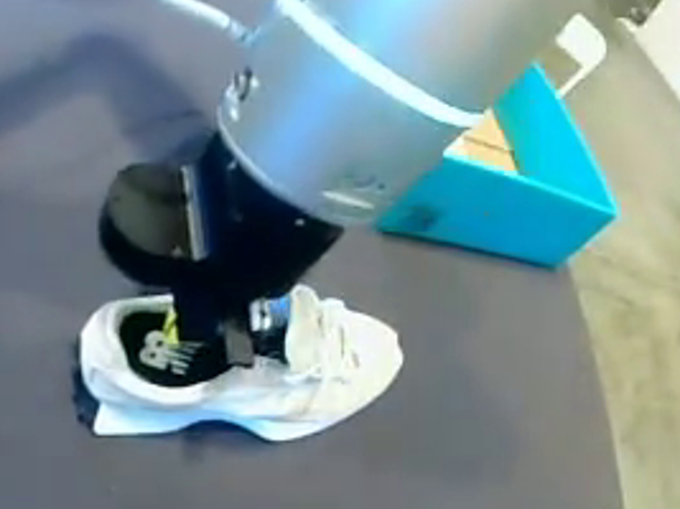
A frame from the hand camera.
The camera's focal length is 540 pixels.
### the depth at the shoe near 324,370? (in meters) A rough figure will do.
About 0.42m.

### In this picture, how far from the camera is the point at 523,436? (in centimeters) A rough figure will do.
It's about 57cm away.

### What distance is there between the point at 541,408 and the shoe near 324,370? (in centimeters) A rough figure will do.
I get 33cm.

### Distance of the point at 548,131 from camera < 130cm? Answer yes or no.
yes

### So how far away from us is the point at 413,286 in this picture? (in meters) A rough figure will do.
0.62m.

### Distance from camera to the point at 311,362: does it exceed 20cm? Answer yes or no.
yes

